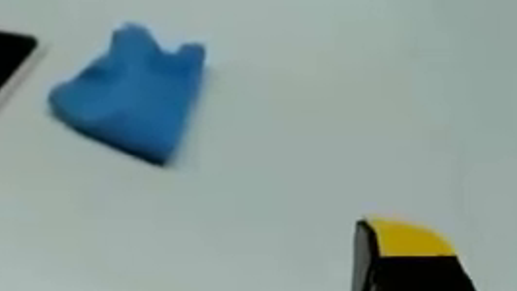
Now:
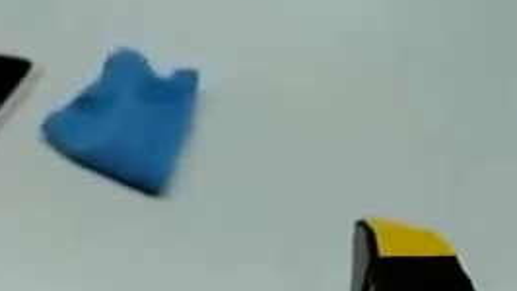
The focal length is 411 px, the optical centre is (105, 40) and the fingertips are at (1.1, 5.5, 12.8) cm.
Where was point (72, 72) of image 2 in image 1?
[78, 49]
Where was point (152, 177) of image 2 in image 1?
[158, 148]
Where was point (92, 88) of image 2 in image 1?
[99, 61]
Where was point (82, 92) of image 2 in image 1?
[89, 65]
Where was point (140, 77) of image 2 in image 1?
[147, 51]
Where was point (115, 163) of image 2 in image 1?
[122, 135]
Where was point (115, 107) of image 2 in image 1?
[122, 80]
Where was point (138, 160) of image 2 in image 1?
[145, 131]
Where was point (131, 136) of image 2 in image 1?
[138, 108]
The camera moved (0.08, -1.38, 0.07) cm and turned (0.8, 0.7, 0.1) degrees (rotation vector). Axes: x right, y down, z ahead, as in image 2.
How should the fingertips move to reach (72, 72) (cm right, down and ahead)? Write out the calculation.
Same point in image 1: (78, 49)
Lens distortion: small
With the camera's turn undone = (78, 49) rotated by (-0.8, -0.7, -0.1) degrees = (73, 55)
Parallax in y = 55 - 72 = -17 px
Pixels from centre = 55 - 40 = 15 px
Depth = (focal length · move down - pixels from centre · move ahead) / parallax = (411 · (-1.38) - 15 · 0.07) / (-17) = (-567.18 - 1.05) / (-17) = -568.23 / (-17) = 33.4 cm
Right of the camera = (x - centre x) · depth / focal length = (72 - 105) · 33.4 / 411 = -2.7 cm
Down from the camera = (y - centre y) · depth / focal length = (72 - 40) · 33.4 / 411 = 2.6 cm
Offset = (right, down, depth) - fingertips = (-2.7, 2.6, 33.4) - (1.1, 5.5, 12.8) = (-3.8, -2.9, 20.6) cm
Is that point where the fingertips would close? no
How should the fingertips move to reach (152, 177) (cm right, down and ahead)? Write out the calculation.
Same point in image 1: (158, 148)
Lens distortion: too large to triangulate
Depth ≈ 22.8 cm
Right of the camera ≈ 2.8 cm
Down from the camera ≈ 8.0 cm
Offset = (right, down, depth) - fingertips = (2.8, 8.0, 22.8) - (1.1, 5.5, 12.8) = (1.7, 2.5, 10.0) cm
Is that point where the fingertips would close? no
